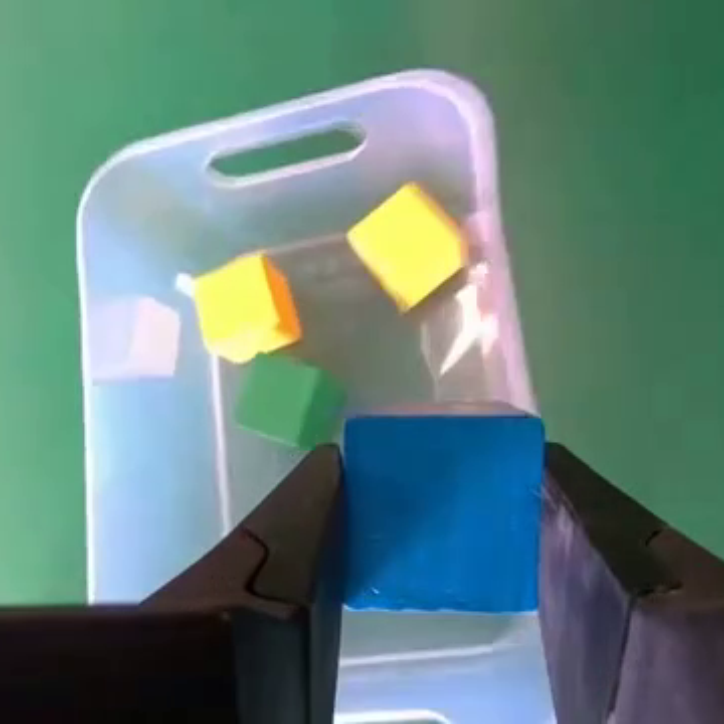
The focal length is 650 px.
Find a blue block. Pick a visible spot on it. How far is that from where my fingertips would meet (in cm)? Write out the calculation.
Where the fingertips would meet: pixel (428, 481), depth ≈ 11.0 cm
Blue block: pixel (447, 465), depth ≈ 9.6 cm
Ahead = object depth - fingertip depth = 9.6 - 11.0 = -1.4 cm
Right of the fingertips ≈ 0.2 cm
Down from the fingertips ≈ -0.5 cm
Total distance = √(ahead² + right² + down²) = √((-1.4)² + 0.2² + (-0.5)²) = 1.5 cm
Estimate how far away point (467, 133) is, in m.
0.207
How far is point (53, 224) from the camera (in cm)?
32.0
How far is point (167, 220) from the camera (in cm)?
24.5
